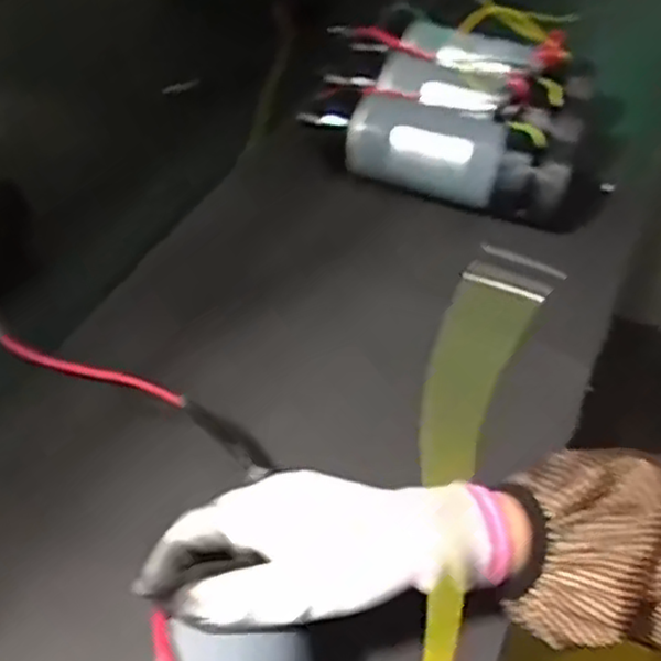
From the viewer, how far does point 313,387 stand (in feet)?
2.645

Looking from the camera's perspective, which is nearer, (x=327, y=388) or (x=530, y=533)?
(x=530, y=533)

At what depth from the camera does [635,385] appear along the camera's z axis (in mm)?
1504

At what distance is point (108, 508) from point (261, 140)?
0.383 m

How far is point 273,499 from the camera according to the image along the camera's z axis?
1.367 ft

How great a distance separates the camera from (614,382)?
1491mm

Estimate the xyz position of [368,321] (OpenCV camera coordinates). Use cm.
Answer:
(3.5, -0.8, 75.7)

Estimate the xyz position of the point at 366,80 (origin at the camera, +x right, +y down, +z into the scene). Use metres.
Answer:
(0.033, -0.229, 0.766)

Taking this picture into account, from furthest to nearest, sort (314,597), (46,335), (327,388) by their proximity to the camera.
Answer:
(327,388) → (46,335) → (314,597)

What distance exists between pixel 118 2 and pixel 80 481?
0.669 meters

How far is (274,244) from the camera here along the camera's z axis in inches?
30.40

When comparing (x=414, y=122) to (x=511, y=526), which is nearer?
(x=511, y=526)

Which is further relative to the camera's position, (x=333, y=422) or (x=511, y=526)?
(x=333, y=422)

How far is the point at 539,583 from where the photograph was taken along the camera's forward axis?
0.401m

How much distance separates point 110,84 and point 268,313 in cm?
34.9

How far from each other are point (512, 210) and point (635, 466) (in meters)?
0.331

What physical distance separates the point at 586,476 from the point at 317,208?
15.74 inches

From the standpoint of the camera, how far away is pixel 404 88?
2.466 feet

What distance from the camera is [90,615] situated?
17.15 inches

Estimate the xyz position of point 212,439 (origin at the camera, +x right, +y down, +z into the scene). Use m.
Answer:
(-0.070, 0.065, 0.487)

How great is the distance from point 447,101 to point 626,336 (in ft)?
2.831

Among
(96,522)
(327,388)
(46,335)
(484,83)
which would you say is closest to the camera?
(96,522)

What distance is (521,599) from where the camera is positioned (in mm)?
408
